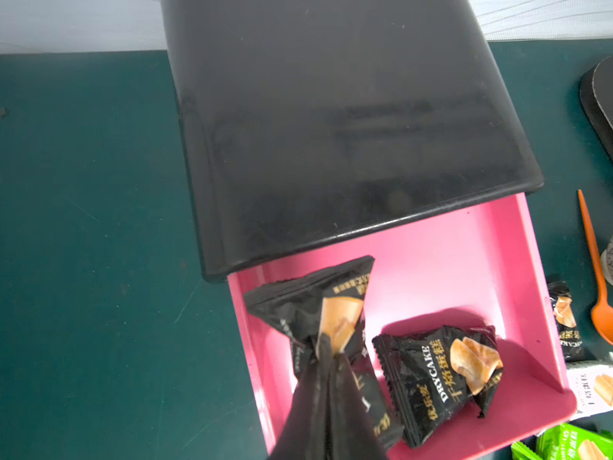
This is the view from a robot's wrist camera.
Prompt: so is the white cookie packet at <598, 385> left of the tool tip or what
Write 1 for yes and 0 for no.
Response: 0

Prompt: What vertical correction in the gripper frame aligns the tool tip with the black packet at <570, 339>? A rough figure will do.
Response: down by 147 mm

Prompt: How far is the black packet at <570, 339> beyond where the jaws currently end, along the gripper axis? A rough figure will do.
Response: ~136 mm

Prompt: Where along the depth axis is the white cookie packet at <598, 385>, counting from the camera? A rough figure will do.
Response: ~274 mm

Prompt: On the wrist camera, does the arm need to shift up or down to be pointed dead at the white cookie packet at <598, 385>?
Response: down

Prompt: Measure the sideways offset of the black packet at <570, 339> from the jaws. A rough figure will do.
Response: right by 264 mm

